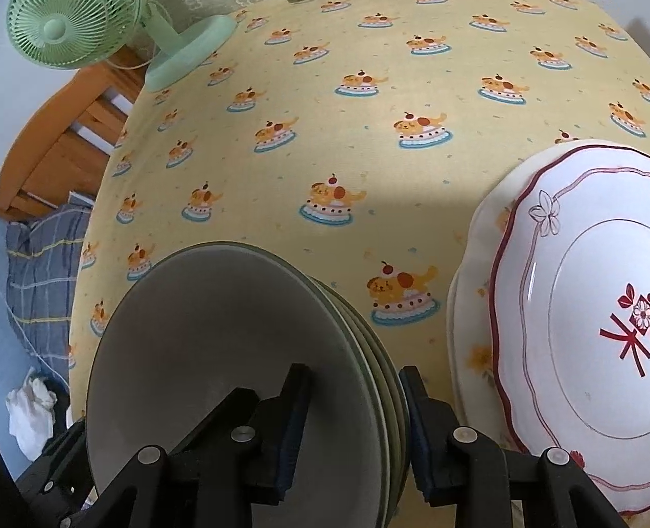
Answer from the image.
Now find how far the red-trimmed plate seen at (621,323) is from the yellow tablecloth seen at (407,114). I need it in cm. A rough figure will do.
19cm

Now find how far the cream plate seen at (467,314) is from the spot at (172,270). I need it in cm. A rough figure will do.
12cm

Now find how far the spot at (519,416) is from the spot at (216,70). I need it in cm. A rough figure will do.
43cm

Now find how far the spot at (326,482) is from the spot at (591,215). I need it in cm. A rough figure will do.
17cm

